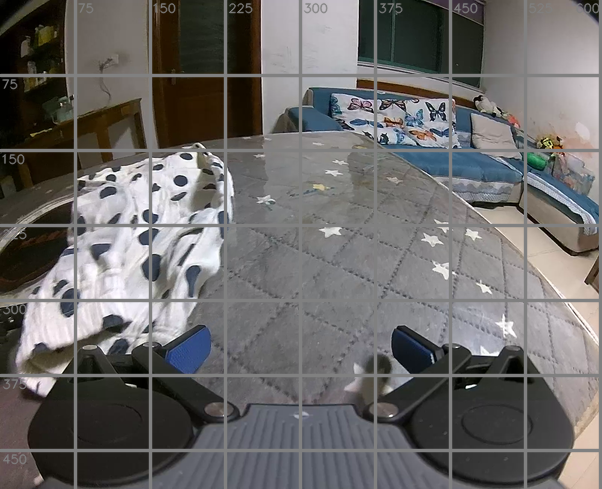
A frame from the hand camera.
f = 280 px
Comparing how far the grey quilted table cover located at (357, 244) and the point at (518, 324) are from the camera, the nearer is the point at (518, 324).
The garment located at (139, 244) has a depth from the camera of 7.7 in.
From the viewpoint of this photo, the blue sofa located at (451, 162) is 64.6 in away.
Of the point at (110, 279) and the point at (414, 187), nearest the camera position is the point at (110, 279).
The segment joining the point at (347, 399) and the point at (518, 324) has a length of 6.1 in.
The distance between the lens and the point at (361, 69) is 87.1 in.
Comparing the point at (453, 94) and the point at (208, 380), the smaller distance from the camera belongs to the point at (208, 380).
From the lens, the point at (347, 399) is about 5.4 in away.
